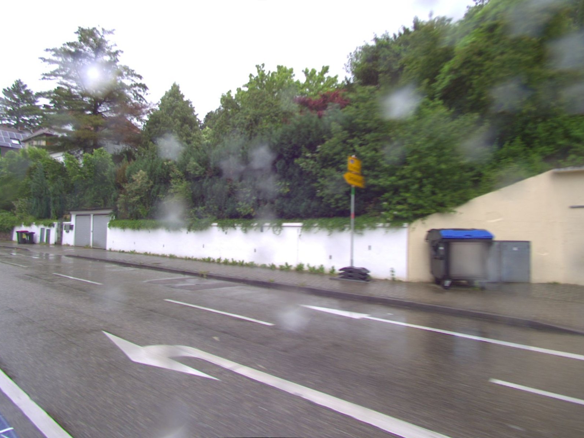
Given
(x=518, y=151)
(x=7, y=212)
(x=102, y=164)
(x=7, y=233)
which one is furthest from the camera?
(x=7, y=212)

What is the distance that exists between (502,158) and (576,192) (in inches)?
80.8

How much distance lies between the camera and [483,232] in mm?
9062

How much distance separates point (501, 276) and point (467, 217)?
1.78 meters

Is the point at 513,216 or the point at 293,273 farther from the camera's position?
the point at 293,273

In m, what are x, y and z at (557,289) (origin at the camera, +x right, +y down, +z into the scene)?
(7.01, 1.82, 10.23)

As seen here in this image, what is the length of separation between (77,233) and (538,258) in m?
25.6

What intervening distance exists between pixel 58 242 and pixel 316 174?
837 inches

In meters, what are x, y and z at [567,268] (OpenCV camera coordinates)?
(7.33, 1.29, 10.33)

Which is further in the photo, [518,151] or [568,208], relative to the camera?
[518,151]

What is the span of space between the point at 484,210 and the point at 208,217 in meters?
10.1

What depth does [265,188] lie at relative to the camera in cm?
1377

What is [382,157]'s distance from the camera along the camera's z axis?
10308 mm

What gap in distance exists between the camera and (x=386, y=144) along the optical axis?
11.0 m

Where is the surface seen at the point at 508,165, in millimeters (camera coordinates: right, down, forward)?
(6105, -1469, 10798)

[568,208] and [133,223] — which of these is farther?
[133,223]

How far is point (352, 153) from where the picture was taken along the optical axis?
1113 cm

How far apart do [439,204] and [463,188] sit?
2.37 ft

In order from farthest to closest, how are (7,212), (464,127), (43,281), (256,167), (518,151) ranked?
(7,212) → (256,167) → (518,151) → (464,127) → (43,281)

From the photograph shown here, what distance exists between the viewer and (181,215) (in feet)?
56.1

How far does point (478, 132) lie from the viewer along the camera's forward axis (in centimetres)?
996

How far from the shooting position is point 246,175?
14.6 metres

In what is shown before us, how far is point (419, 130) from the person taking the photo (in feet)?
33.9
